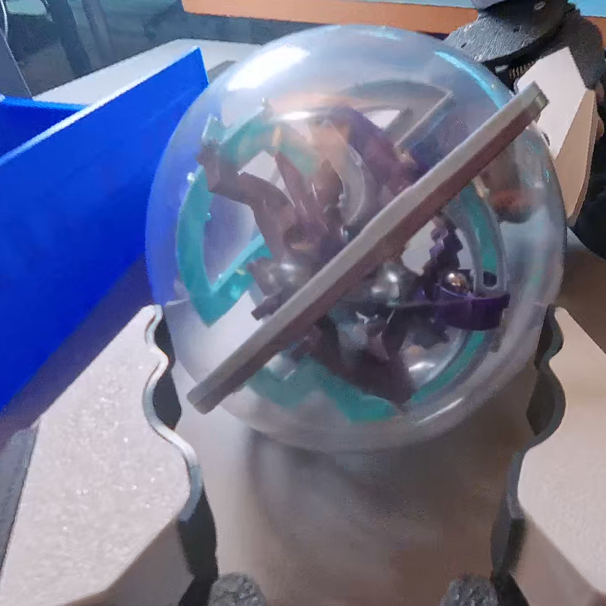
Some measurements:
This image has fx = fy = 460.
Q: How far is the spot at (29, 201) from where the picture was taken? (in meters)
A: I'd estimate 0.241 m.
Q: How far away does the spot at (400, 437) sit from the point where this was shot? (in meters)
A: Roughly 0.124 m.
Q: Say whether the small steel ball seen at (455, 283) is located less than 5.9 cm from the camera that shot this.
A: No
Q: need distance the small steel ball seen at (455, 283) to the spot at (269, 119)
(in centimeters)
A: Around 6.4 cm.
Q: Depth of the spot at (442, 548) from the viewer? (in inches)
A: About 6.7 in.
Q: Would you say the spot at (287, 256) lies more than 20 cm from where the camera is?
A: No
